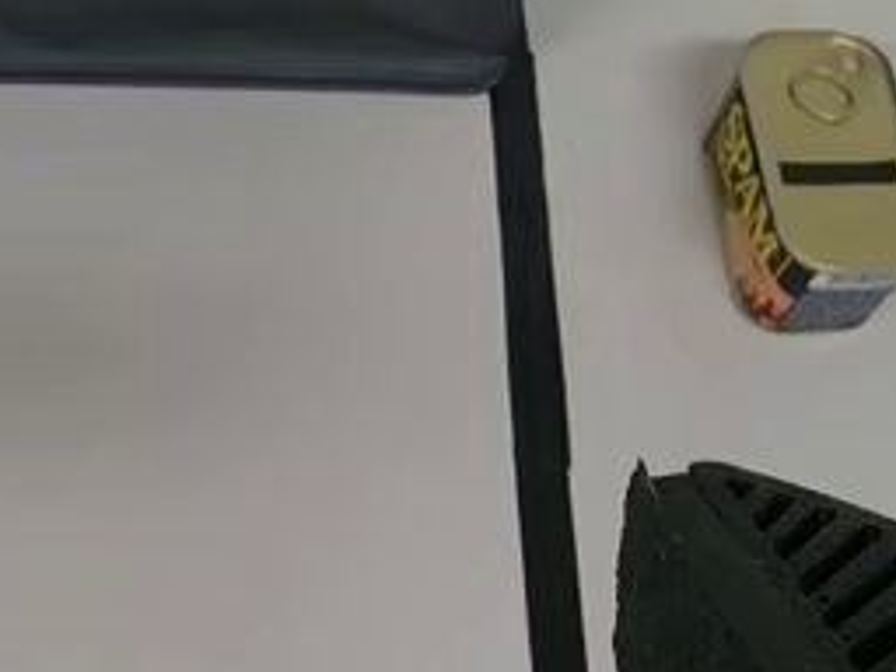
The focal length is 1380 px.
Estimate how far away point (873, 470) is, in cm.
47.5
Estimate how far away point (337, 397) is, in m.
0.48
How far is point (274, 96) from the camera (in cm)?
54.0
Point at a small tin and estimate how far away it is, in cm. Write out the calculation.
Pixel: (817, 173)
Edge pixels: (780, 31), (853, 323)
Size in pixels = sqrt((853 - 780)**2 + (323 - 31)**2) = 301 px
Actual size ~ 10.9 cm
Depth = focal length * actual size / size in pixels = 1380 * 10.9 / 301 = 50.0 cm
